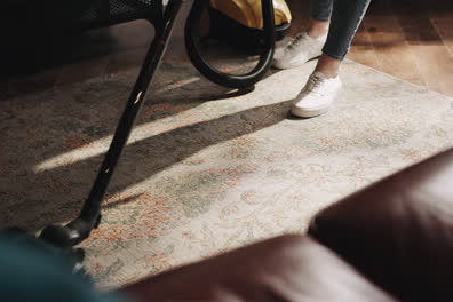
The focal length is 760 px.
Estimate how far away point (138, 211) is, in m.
2.28
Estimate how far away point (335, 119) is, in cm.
270.4
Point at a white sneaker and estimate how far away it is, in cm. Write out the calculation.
Location: (299, 50)
Edges: (272, 63), (326, 38)
Size in the image = √((326 - 272)² + (63 - 38)²) = 60 px
Physical size ≈ 24.0 cm
Depth = focal length · physical size / size in the image = 760 · 24.0 / 60 = 304.0 cm
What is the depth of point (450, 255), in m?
1.66
